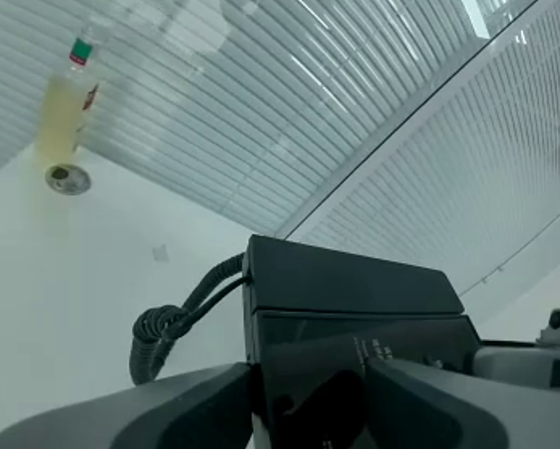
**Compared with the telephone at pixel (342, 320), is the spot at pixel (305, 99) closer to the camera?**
nope

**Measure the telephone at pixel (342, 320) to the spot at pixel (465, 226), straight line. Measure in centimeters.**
85.7 centimeters

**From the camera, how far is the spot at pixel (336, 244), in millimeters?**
659 millimeters

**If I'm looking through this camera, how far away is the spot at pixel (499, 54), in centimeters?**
34.7 centimeters

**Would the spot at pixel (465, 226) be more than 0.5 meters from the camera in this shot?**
yep

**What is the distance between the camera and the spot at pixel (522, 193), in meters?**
0.635 meters

